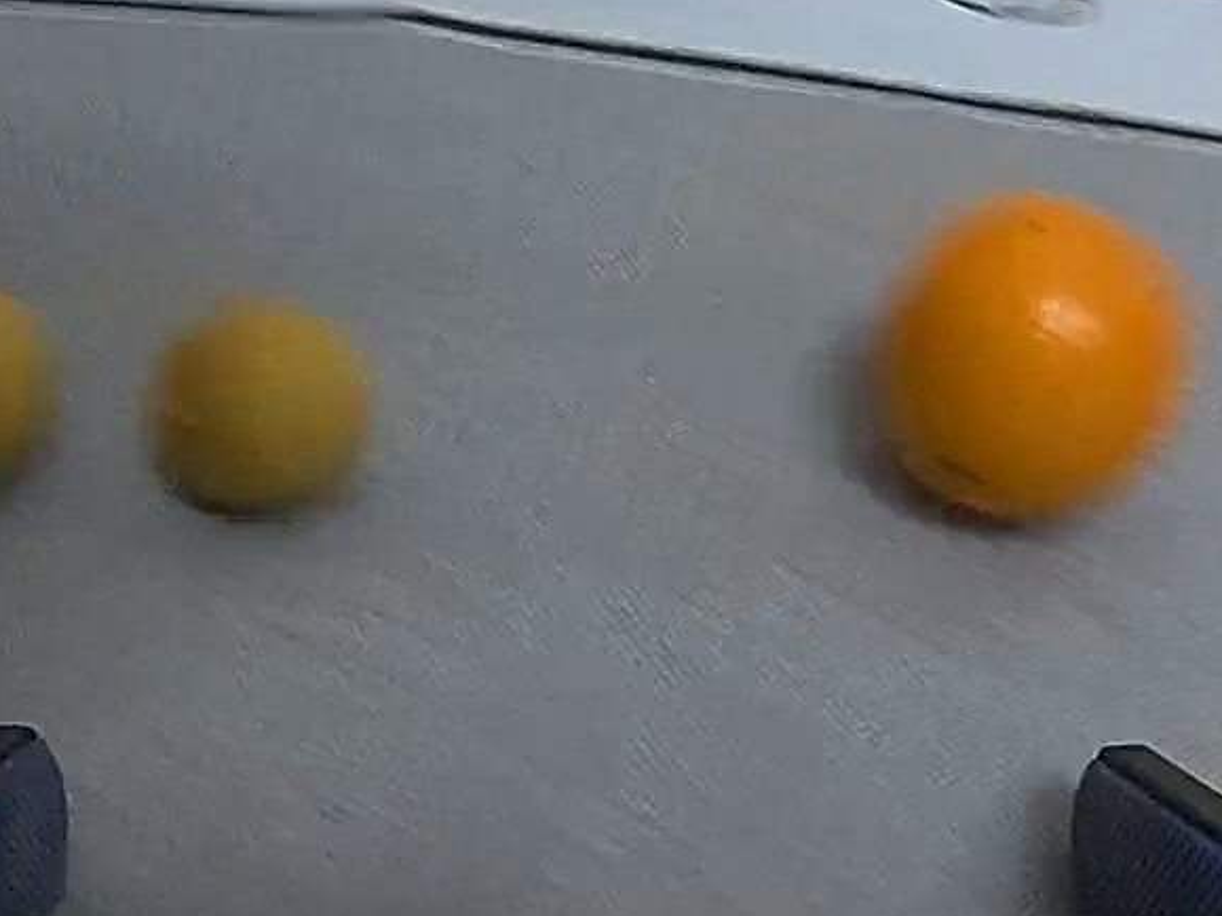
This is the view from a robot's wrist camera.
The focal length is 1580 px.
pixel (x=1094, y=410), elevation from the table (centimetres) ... 1.7
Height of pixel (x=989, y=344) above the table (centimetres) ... 2.2
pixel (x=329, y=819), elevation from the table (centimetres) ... 0.0
